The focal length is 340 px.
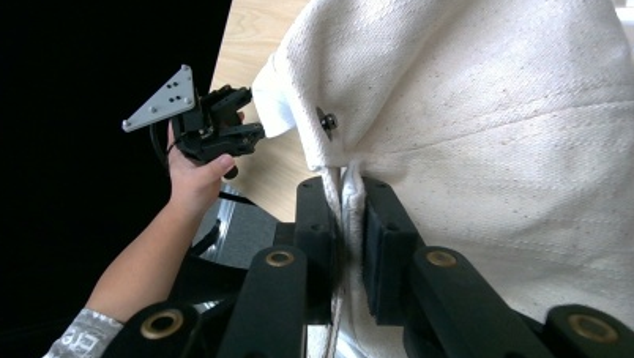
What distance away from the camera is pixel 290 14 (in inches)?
18.34

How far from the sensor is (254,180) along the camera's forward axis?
0.49 m

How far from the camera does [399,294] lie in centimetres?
7.9

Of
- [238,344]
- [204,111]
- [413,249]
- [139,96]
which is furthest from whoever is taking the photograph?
[139,96]

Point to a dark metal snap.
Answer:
(328, 119)

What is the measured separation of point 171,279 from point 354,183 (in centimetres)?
45.3

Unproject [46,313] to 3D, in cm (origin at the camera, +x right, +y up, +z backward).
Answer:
(-94.9, -47.1, -117.4)

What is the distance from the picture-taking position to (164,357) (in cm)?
4.8

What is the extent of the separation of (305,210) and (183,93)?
0.30 m

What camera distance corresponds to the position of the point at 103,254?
3.985 feet

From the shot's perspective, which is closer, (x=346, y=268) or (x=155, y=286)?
(x=346, y=268)

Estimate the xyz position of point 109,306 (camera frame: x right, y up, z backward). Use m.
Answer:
(-0.280, -0.173, -0.453)

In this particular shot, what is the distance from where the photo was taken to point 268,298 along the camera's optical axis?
0.06 meters

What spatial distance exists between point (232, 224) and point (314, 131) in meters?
1.35

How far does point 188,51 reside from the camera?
3.399ft

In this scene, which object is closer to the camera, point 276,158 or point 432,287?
point 432,287

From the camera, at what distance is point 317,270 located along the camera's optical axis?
0.08 metres
